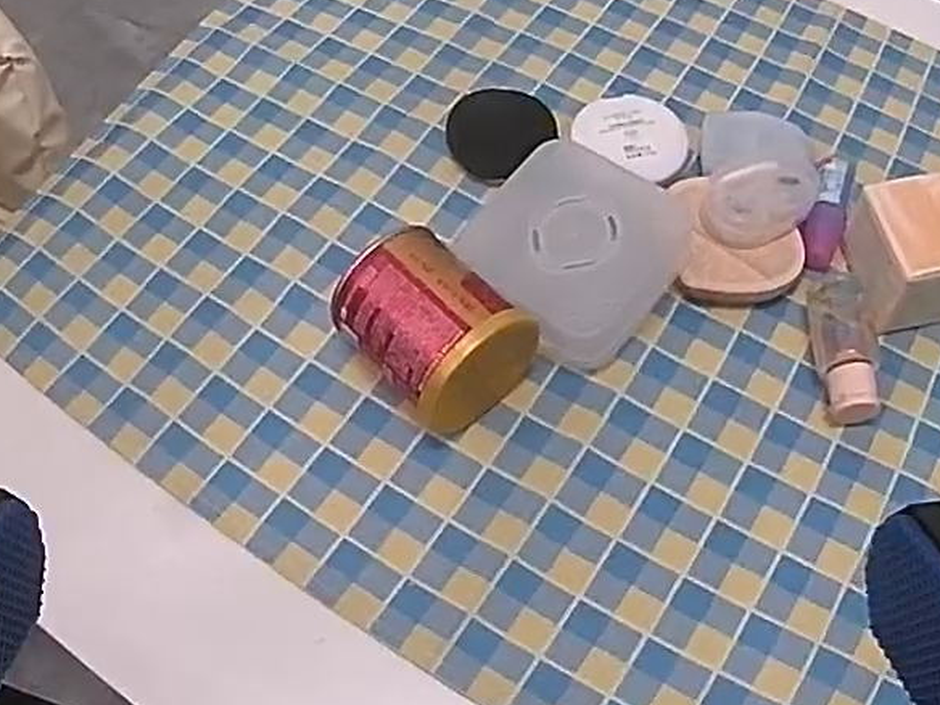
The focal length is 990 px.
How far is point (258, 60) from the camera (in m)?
0.52
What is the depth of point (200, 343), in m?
0.42
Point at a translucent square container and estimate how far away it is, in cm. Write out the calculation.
Location: (572, 239)
Edge pixels: (501, 186), (650, 309)
Span in pixels = sqrt((650 - 501)^2 + (309 - 186)^2) = 193 px
True span: about 8.3 cm
Distance = focal length * true span / span in pixels = 990 * 8.3 / 193 = 42.6 cm
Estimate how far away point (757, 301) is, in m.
0.42
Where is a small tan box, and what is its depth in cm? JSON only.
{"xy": [921, 253], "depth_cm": 37.8}
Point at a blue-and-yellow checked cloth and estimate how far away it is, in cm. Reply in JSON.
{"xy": [634, 557], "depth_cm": 35.4}
